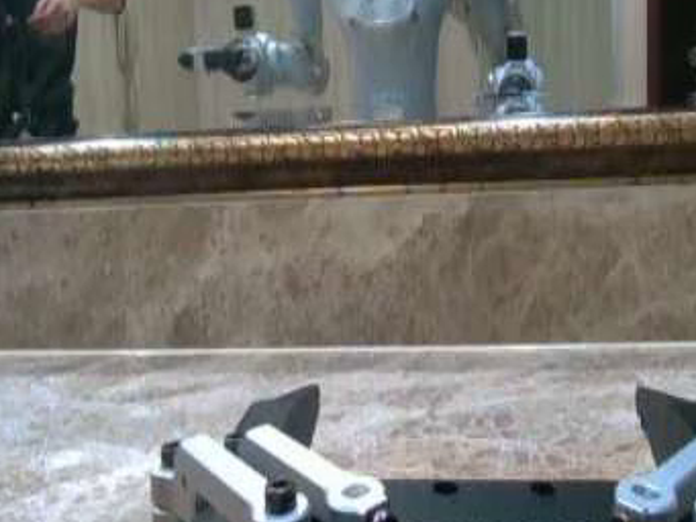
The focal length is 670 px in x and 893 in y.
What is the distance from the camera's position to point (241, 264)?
73.5cm

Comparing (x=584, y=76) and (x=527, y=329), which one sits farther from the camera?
(x=584, y=76)

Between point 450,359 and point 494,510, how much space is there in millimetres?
530

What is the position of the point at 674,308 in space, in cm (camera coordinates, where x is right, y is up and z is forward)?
(32.0, -3.6, 62.0)

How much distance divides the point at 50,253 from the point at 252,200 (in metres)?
0.24

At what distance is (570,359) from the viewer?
62.8 cm

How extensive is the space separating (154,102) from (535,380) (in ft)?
7.35

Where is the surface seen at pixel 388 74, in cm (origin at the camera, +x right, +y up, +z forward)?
(8.8, 29.7, 139.2)

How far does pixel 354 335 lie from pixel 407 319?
5.9 centimetres

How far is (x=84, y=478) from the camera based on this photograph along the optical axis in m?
0.57

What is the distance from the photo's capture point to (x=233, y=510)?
0.479ft

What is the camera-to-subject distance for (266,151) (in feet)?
2.30

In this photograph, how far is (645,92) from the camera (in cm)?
156.5

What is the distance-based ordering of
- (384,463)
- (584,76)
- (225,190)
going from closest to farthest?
(384,463)
(225,190)
(584,76)

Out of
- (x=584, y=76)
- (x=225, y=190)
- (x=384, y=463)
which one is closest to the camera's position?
(x=384, y=463)

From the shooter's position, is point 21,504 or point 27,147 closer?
point 21,504

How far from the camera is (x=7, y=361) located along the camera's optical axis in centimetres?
79.3

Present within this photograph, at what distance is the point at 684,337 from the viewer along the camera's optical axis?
62.0 cm

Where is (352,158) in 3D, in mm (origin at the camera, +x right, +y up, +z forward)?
(6, 79, 680)

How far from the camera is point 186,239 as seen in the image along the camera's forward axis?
0.75 meters

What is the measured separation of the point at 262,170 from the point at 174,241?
11.8 centimetres

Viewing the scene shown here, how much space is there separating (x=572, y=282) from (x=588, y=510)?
538mm

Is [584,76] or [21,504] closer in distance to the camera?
[21,504]
